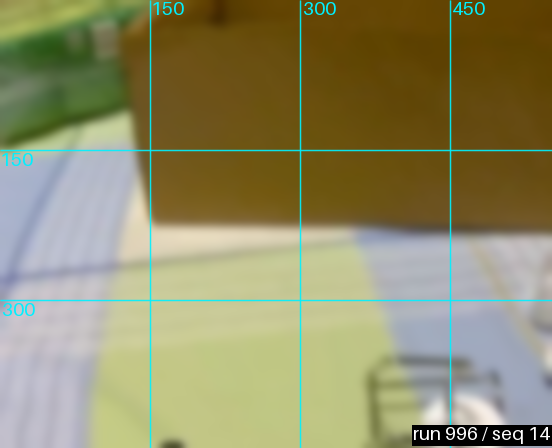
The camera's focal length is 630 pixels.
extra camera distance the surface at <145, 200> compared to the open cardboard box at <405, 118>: 5 centimetres.
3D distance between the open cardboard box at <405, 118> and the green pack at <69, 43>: 32 centimetres.
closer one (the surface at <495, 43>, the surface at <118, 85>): The surface at <495, 43>.
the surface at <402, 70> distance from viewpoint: 33 centimetres.
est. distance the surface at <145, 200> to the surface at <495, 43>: 23 centimetres.
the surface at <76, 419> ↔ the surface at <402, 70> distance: 24 centimetres.
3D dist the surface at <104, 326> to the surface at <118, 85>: 30 centimetres.
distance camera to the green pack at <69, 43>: 51 centimetres.
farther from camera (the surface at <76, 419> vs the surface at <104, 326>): The surface at <104, 326>.
